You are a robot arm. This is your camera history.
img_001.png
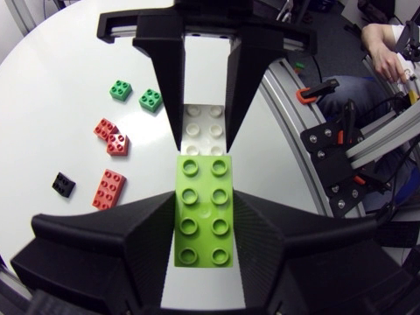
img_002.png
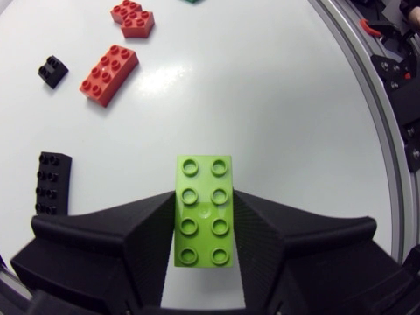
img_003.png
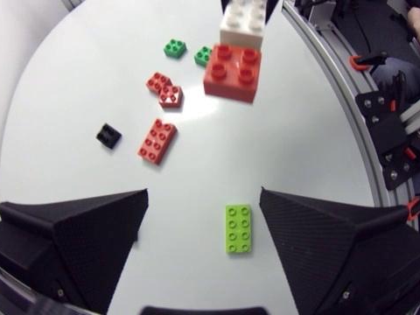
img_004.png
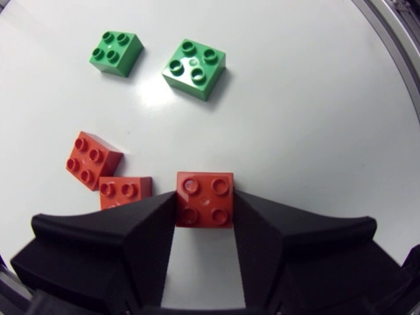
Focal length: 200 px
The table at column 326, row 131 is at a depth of 126 millimeters.
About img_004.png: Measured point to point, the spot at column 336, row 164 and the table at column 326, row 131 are 25 millimeters apart.
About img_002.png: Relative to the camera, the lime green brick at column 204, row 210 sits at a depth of 111 millimeters.
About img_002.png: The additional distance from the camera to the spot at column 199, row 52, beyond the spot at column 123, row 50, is 28 millimeters.
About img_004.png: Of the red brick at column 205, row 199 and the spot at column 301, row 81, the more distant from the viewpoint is the spot at column 301, row 81.
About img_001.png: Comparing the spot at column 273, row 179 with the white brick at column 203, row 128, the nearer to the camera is the white brick at column 203, row 128.
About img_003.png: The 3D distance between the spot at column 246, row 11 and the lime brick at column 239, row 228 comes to 231 millimeters.
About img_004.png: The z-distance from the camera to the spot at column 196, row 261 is 127 millimeters.
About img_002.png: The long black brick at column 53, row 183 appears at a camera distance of 141 millimeters.
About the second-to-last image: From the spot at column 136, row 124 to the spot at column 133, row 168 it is 75 millimeters.
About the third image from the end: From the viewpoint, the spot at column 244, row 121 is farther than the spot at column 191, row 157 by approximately 65 millimeters.
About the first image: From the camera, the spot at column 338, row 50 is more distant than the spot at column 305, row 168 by 1216 millimeters.
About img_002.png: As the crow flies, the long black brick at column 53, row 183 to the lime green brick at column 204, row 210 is 145 millimeters.
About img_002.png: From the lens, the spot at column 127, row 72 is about 179 millimeters away.
